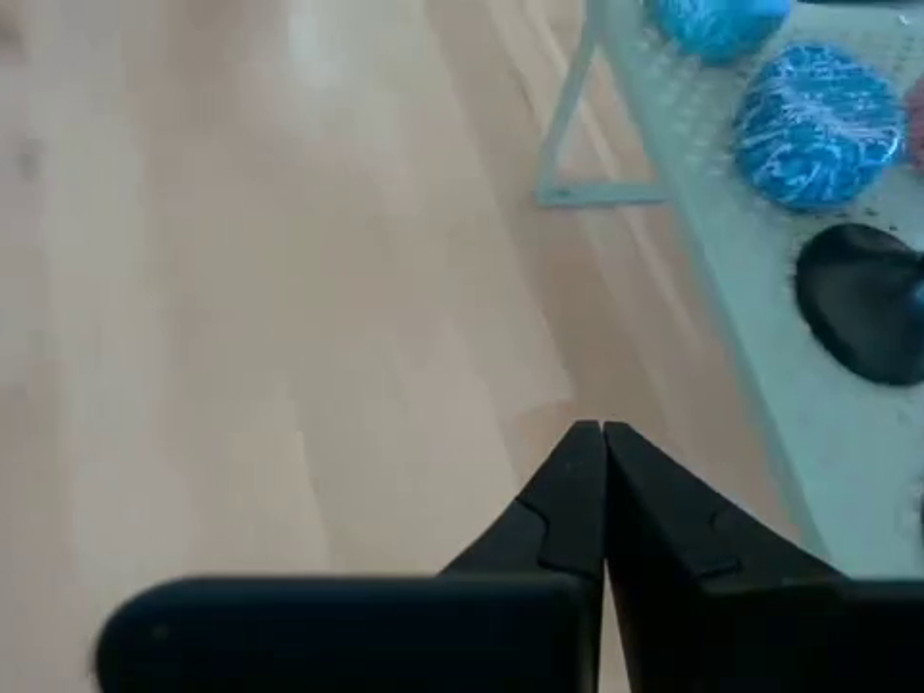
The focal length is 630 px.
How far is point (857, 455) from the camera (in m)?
0.21
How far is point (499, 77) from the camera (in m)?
0.43
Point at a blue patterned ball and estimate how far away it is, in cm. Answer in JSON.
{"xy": [822, 114], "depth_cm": 22.7}
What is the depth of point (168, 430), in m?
0.28
